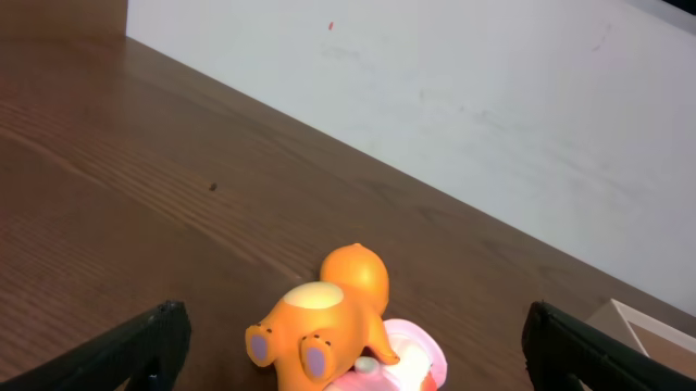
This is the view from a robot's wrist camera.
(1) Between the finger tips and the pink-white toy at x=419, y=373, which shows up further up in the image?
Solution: The finger tips.
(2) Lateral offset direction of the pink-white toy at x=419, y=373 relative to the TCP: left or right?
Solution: Right.
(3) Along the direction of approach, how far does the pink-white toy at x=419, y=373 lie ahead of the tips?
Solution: Around 88 mm.
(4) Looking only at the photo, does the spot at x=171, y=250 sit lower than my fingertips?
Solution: No.
